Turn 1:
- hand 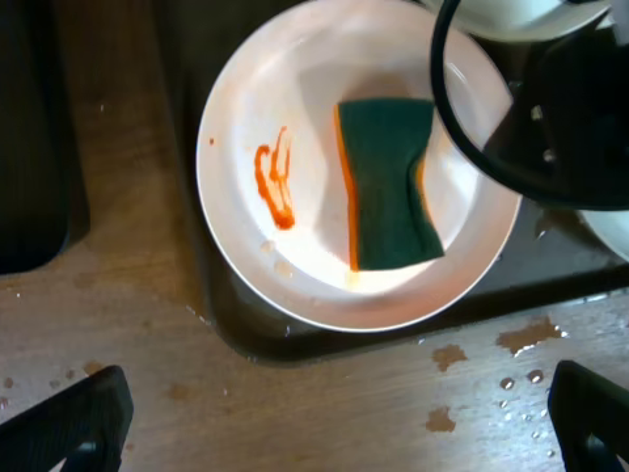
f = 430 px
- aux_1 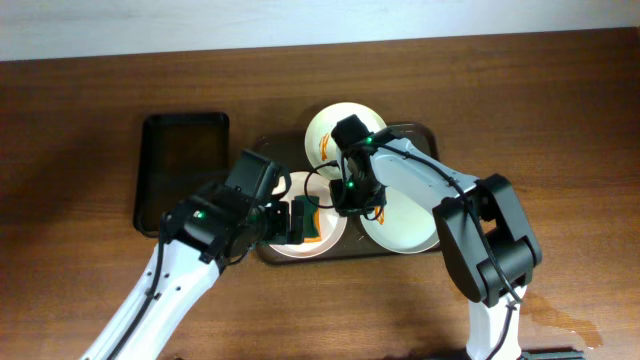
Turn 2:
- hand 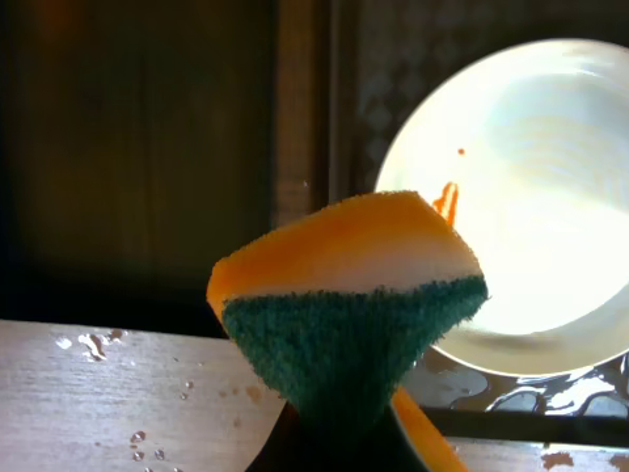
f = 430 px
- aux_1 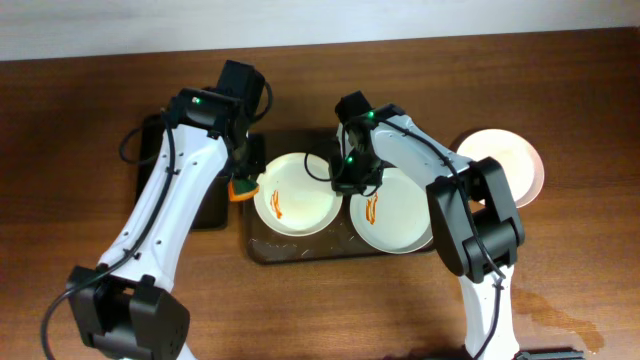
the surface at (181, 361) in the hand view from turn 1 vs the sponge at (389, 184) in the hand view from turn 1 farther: the surface at (181, 361) in the hand view from turn 1
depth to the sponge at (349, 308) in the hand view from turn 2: 6.6cm
